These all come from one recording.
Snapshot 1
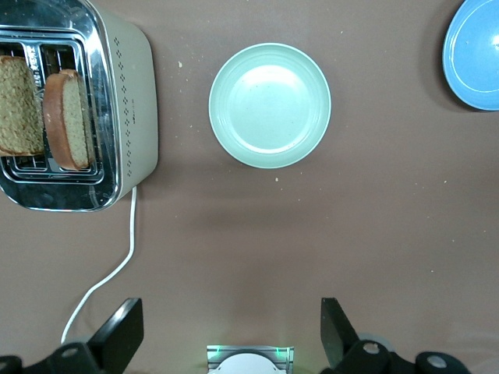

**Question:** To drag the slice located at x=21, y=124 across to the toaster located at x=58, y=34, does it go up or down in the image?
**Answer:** up

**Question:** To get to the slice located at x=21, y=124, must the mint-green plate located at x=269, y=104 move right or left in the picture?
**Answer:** left

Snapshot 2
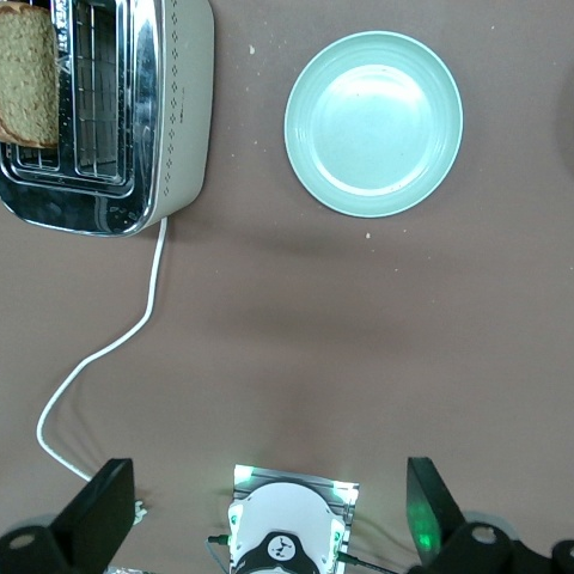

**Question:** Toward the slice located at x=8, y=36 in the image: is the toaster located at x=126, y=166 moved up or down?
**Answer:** up

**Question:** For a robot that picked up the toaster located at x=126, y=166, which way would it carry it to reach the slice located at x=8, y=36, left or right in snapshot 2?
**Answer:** left

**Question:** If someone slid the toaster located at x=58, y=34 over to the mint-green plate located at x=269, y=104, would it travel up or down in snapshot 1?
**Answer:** down

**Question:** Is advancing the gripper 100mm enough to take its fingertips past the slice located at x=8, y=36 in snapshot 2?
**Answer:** Nope.

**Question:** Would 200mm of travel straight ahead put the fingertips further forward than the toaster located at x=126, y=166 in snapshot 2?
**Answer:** Nope.

